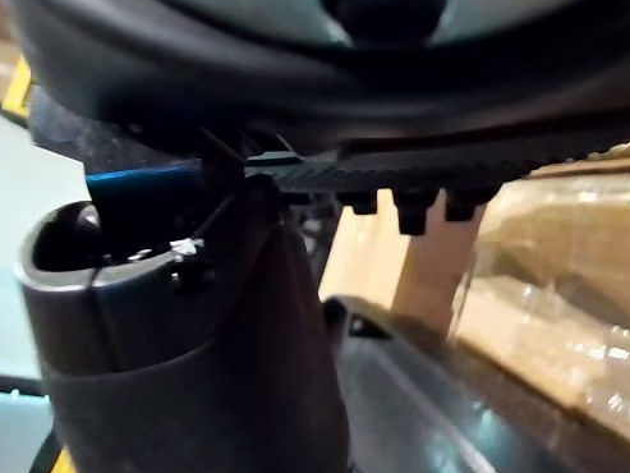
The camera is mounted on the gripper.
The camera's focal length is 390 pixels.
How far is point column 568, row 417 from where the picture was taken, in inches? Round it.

It's 5 inches away.

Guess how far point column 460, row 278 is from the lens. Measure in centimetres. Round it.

About 18 centimetres from the camera.

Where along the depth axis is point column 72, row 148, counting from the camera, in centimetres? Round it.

Close to 6 centimetres.

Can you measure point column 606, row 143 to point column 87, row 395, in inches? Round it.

~3 inches

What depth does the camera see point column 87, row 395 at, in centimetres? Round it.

Close to 6 centimetres.

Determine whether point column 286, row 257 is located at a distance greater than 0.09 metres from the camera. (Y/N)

N

